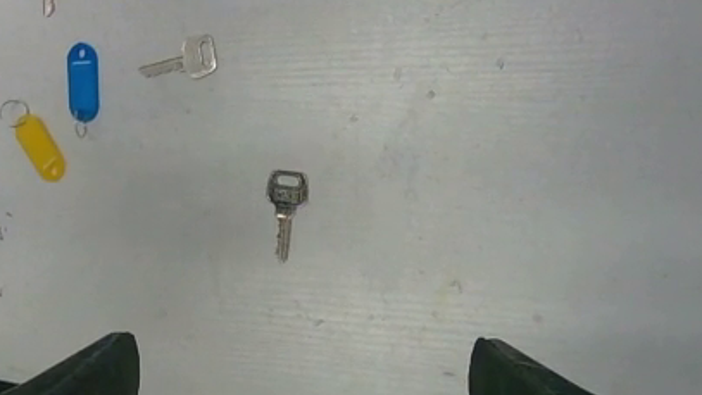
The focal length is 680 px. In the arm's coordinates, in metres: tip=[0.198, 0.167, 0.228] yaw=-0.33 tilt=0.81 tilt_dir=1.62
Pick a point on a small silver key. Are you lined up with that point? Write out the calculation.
Small silver key: pixel (287, 188)
Spot straight below the gripper: (467, 247)
Gap right in the image ≈ -0.103 m
Gap up in the image ≈ 0.029 m
Image right, in the arm's axes = (cos(yaw), sin(yaw)) = (cos(-0.33), sin(-0.33)) = (0.946, -0.324)
Image up, in the arm's axes = (-sin(yaw), cos(yaw)) = (0.324, 0.946)
Move = gap right * image right + gap up * image up = -0.103 * (0.946, -0.324) + 0.029 * (0.324, 0.946) = (-0.088, 0.061) m
New position = tip + move = (0.198, 0.167) + (-0.088, 0.061) = (0.110, 0.228) m
Length of the move = sqrt((-0.088)^2 + 0.061^2) = 0.107 m
Lined up (within 0.02 m)? 0.107 >= 0.02, so no
